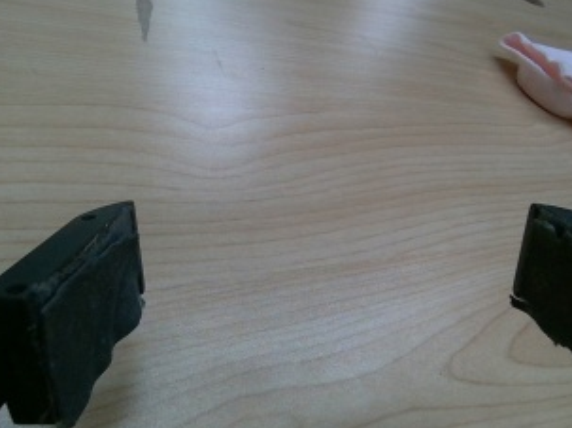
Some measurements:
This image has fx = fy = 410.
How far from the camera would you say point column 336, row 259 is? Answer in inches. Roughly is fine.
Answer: 6
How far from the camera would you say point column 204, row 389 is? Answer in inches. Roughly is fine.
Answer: 4
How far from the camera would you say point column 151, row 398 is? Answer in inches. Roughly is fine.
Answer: 4
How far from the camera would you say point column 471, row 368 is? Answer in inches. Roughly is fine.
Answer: 5
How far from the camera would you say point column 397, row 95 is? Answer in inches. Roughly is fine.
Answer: 9
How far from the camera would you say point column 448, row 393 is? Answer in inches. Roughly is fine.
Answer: 5
